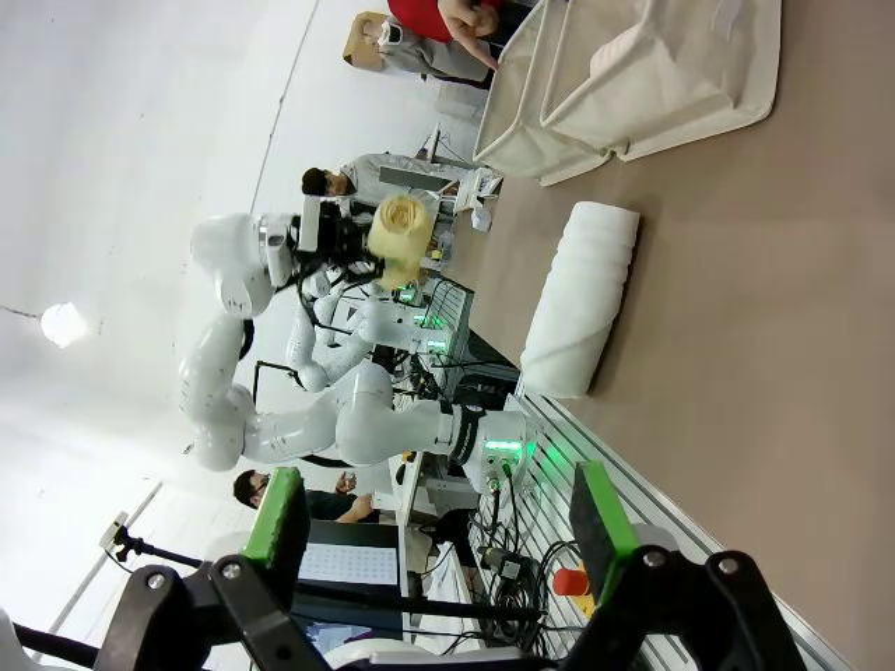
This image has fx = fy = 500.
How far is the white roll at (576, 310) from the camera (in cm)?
53.0
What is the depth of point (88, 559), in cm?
265.6
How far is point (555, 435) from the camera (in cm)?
92.5
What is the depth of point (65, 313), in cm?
437.1
